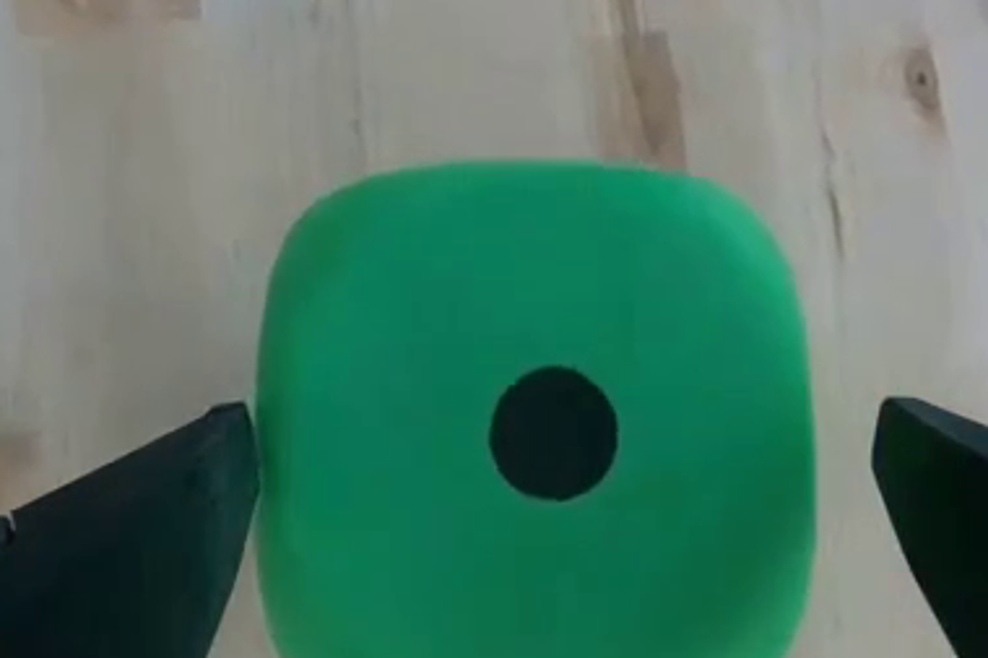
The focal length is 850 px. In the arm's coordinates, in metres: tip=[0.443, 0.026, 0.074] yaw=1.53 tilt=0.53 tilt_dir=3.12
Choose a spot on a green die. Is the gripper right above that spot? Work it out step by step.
Green die: at (534, 427)
Where the gripper would land: (592, 450)
Offset right in the picture: about -0.008 m
Offset up in the picture: about 0.003 m
Picture right, in the arm's axes = (cos(yaw), sin(yaw)) = (cos(1.53), sin(1.53)) = (0.041, 0.999)
Picture up, in the arm's axes = (-sin(yaw), cos(yaw)) = (-0.999, 0.041)
Move = offset right * picture right + offset up * picture up = -0.008 * (0.041, 0.999) + 0.003 * (-0.999, 0.041) = (-0.003, -0.008) m
Goal = tip + move = (0.443, 0.026) + (-0.003, -0.008) = (0.440, 0.018) m
Length of the move = sqrt((-0.003)^2 + (-0.008)^2) = 0.009 m
Lined up (within 0.02 m)? 0.009 < 0.02, so yes
